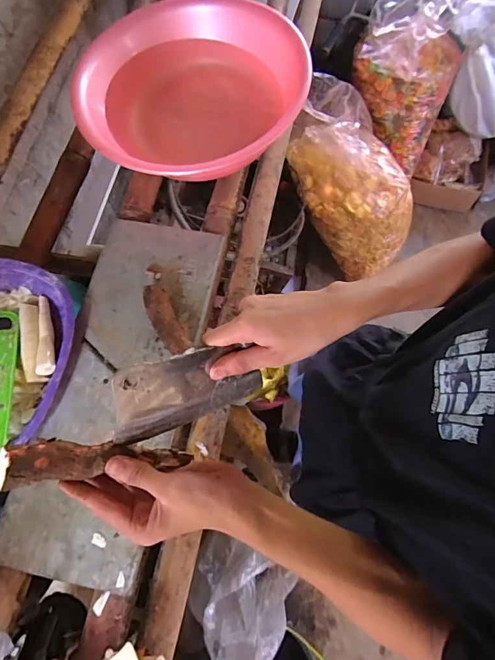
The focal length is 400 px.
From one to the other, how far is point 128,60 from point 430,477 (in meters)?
0.815

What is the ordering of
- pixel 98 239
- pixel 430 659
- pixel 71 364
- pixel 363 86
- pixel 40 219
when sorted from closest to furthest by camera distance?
pixel 430 659 < pixel 71 364 < pixel 40 219 < pixel 363 86 < pixel 98 239

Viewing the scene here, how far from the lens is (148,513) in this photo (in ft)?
1.230

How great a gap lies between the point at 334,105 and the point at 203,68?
1.879 feet

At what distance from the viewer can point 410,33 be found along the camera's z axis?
1.193 meters

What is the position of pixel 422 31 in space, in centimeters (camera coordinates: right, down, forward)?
(54.1, -92.2, 114.4)

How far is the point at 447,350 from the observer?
337 mm

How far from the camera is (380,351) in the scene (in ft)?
1.815

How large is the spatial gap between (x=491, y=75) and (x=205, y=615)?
196.5cm

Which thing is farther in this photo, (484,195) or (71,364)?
(484,195)

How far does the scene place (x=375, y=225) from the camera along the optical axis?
135.8 cm

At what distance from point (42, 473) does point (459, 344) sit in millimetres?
348

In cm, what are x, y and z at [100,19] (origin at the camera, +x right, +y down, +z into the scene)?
(-48.2, -102.2, 127.4)

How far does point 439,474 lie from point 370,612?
6.19 inches

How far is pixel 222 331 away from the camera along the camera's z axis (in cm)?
37.6

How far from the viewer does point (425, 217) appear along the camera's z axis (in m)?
1.703

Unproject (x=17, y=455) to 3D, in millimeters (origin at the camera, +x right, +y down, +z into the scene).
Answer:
(-175, 94, 329)

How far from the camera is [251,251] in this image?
2.299ft

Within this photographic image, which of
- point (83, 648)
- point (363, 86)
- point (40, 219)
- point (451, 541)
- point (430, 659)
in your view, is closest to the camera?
point (451, 541)

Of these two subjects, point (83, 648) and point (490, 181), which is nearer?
point (83, 648)

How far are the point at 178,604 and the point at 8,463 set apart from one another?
1.200ft

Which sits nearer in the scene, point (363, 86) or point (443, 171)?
point (363, 86)

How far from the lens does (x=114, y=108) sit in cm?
69.0
